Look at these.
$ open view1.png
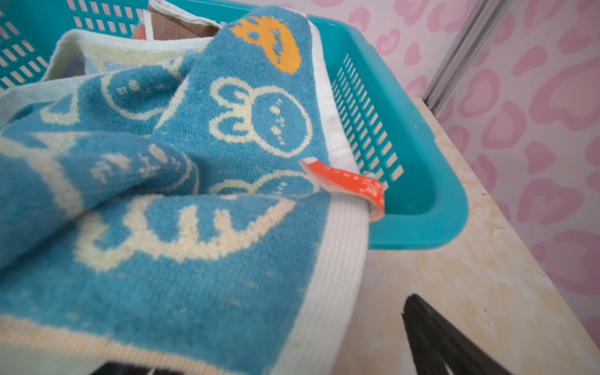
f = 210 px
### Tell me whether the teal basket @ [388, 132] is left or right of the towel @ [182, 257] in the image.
right

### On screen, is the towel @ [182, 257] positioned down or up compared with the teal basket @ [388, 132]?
down

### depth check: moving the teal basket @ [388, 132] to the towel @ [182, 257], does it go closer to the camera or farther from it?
closer

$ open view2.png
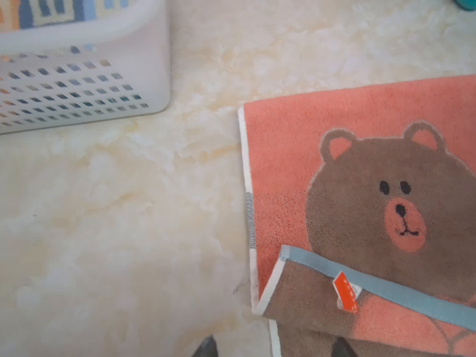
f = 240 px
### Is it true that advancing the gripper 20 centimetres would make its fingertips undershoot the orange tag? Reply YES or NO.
NO

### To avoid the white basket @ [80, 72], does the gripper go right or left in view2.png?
right

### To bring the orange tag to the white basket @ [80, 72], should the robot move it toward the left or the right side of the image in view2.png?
left

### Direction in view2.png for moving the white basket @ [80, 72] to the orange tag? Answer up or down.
down

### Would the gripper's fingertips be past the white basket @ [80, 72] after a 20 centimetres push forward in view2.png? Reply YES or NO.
YES

